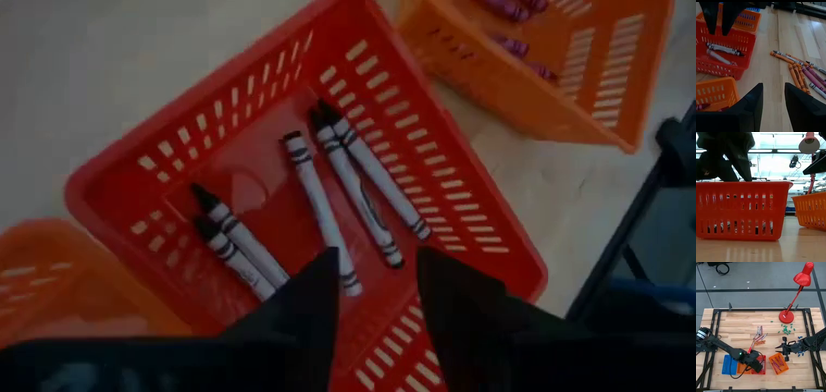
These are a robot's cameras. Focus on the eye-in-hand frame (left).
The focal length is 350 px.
Relative to my gripper, is the red basket at (130, 173) on the left or the right?
Answer: Left
How much approach distance remains between the fingertips and the red basket at (130, 173)? In millimeters, please. Roughly is fine. Spell it out.
Answer: Five millimetres
